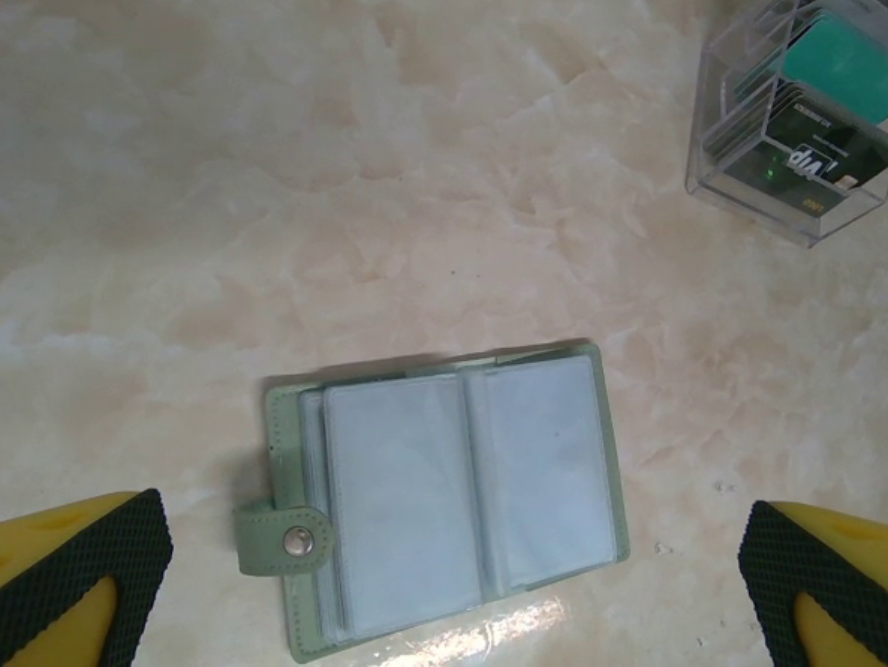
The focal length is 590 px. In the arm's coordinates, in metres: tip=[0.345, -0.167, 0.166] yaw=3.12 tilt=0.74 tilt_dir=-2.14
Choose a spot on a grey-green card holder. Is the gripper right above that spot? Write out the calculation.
Grey-green card holder: pixel (446, 502)
Going straight down, the gripper lands at: (288, 456)
Error right in the image ≈ 0.066 m
Error up in the image ≈ -0.021 m
Image right, in the arm's axes = (cos(yaw), sin(yaw)) = (cos(3.12), sin(3.12)) = (-1.000, 0.022)
Image up, in the arm's axes = (-sin(yaw), cos(yaw)) = (-0.022, -1.000)
Move = error right · image right + error up · image up = 0.066 · (-1.000, 0.022) + (-0.021) · (-0.022, -1.000) = (-0.066, 0.022) m
Target = tip + move = (0.345, -0.167) + (-0.066, 0.022) = (0.279, -0.145) m
Distance to move = √((-0.066)² + 0.022²) = 0.070 m
Lined up (within 0.02 m)? 0.070 ≥ 0.02, so no
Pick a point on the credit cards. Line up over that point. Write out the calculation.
Credit cards: pixel (842, 75)
Going straight down, the gripper lands at: (288, 456)
Error right in the image ≈ 0.266 m
Error up in the image ≈ 0.194 m
Image right, in the arm's axes = (cos(yaw), sin(yaw)) = (cos(3.12), sin(3.12)) = (-1.000, 0.022)
Image up, in the arm's axes = (-sin(yaw), cos(yaw)) = (-0.022, -1.000)
Move = error right · image right + error up · image up = 0.266 · (-1.000, 0.022) + 0.194 · (-0.022, -1.000) = (-0.270, -0.188) m
Target = tip + move = (0.345, -0.167) + (-0.270, -0.188) = (0.075, -0.355) m
Distance to move = √((-0.270)² + (-0.188)²) = 0.329 m
Lined up to begin with (within 0.02 m)? 0.329 ≥ 0.02, so no
